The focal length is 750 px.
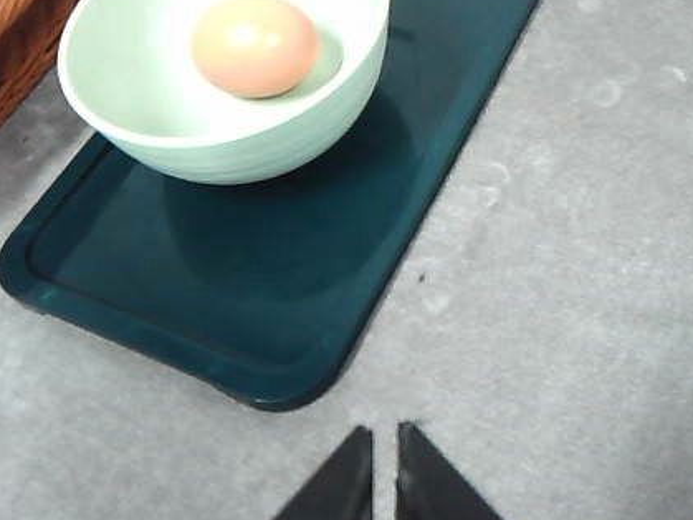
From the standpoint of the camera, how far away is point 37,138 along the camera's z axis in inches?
14.58

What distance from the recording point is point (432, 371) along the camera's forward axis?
0.268 meters

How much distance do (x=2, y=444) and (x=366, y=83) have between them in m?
0.192

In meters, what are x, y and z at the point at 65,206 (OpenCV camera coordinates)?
(-0.124, -0.024, 0.339)

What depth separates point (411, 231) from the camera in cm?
29.6

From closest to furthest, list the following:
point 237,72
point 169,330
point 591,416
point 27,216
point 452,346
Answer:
1. point 591,416
2. point 452,346
3. point 169,330
4. point 237,72
5. point 27,216

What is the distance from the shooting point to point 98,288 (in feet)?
1.024

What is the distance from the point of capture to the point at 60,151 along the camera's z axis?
362mm

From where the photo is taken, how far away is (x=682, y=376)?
9.81 inches

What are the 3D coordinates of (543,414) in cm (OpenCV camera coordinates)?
(6.7, 5.3, 25.2)

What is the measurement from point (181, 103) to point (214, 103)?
0.014 m

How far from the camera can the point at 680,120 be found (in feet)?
0.998

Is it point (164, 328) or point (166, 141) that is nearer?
point (166, 141)

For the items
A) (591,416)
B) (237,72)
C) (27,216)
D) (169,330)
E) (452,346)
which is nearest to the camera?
(591,416)

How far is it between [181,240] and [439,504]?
24.0cm

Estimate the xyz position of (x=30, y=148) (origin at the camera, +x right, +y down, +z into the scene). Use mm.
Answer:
(-150, -53, 367)

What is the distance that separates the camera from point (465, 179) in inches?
12.18

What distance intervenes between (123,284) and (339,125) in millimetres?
110

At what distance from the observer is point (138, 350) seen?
0.288m

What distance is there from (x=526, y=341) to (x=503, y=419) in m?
0.031

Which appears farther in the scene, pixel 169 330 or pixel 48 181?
pixel 48 181

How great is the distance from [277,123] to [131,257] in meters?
0.098

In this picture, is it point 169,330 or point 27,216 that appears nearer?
point 169,330
